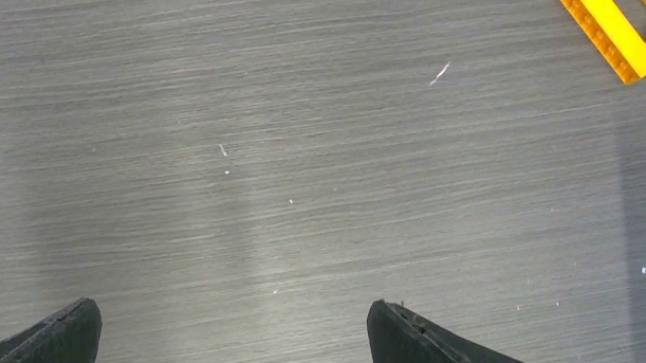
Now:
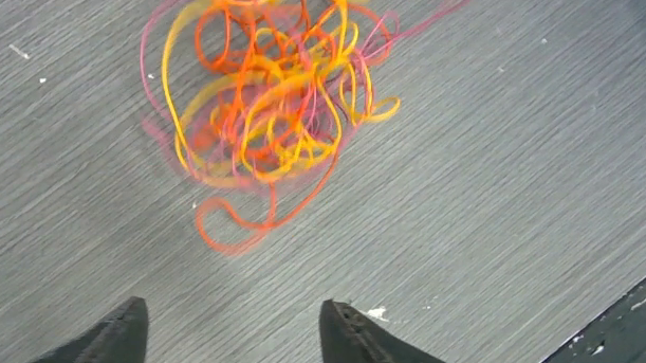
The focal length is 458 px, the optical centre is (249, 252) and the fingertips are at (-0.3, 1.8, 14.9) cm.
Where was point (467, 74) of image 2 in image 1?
[493, 299]
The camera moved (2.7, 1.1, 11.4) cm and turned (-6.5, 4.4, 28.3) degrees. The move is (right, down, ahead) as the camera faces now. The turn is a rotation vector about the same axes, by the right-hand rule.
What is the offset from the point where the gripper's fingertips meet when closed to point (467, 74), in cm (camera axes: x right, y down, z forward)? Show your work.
Same point in image 1: (493, 299)
Lens distortion: small
Corrected for the turn = (493, 299) rotated by (6.5, -4.4, -28.3) degrees = (434, 139)
Disparity in y = 139 - 74 = 65 px
Pixels from centre = 139 - 252 = -113 px
Depth = (focal length × move down - pixels from centre × move ahead) / disparity = (458 × 1.1 - (-113) × 11.4) / 65 = (503.8 - (-1288.2)) / 65 = 1792 / 65 = 27.6 cm
Right of the camera ≈ 13.2 cm
Down from the camera ≈ -10.8 cm
From the fingertips = (right, down, depth) - fingertips = (13.2, -10.8, 27.6) - (-0.3, 1.8, 14.9) = (13.5, -12.6, 12.7) cm
Between the fingers? no
